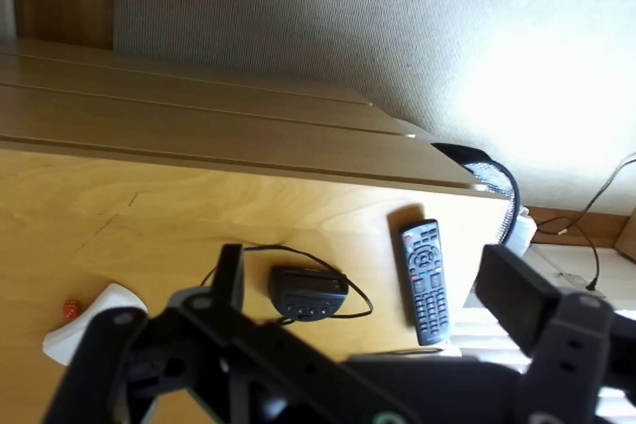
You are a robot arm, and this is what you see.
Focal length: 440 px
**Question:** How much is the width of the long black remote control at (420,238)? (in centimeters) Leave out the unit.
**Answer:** 4.7

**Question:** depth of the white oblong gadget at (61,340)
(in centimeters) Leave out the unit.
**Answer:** 52.0

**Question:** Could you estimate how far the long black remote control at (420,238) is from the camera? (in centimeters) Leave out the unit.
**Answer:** 53.7

